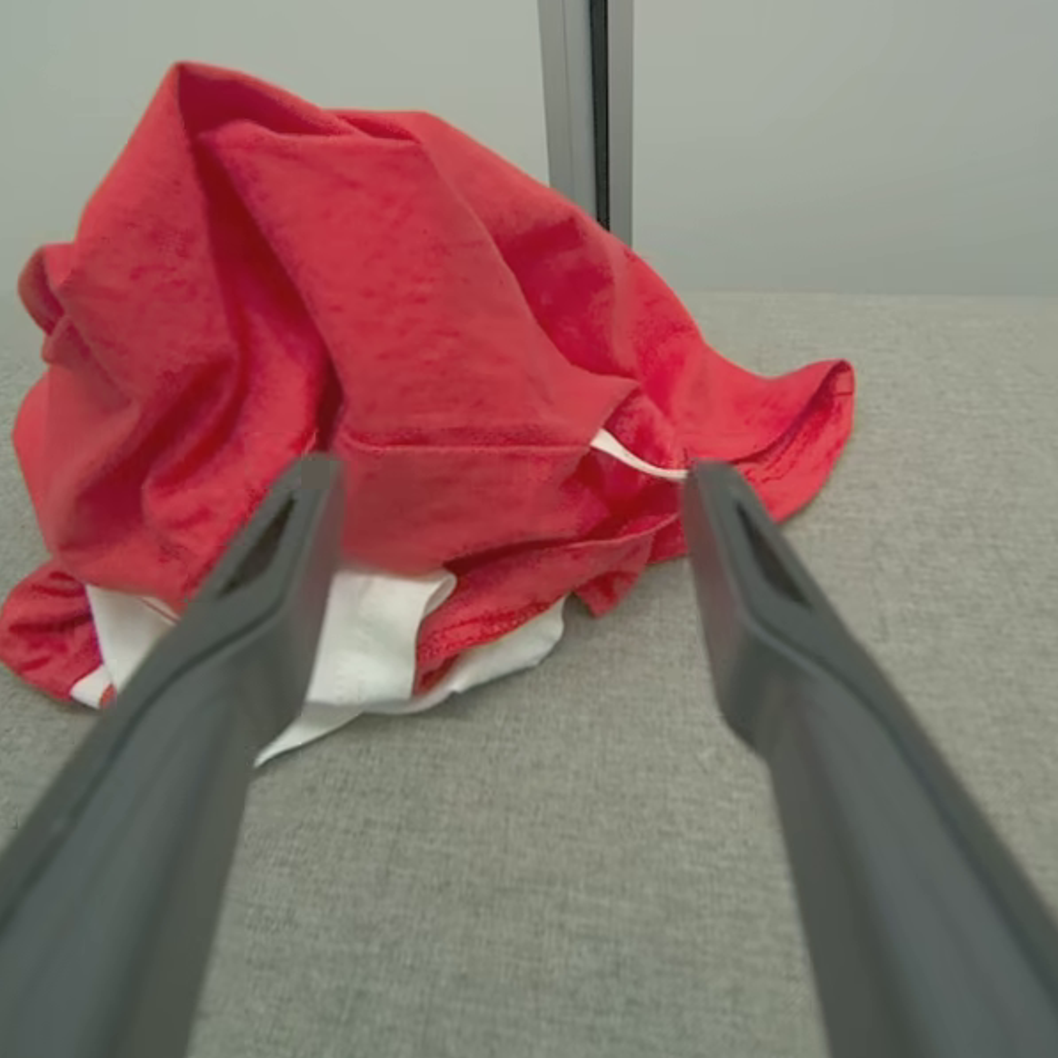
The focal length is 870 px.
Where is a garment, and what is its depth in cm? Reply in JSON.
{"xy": [326, 289], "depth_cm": 16.5}
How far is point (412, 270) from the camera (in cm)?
16.7
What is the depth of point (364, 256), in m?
0.165
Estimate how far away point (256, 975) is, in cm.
16.1
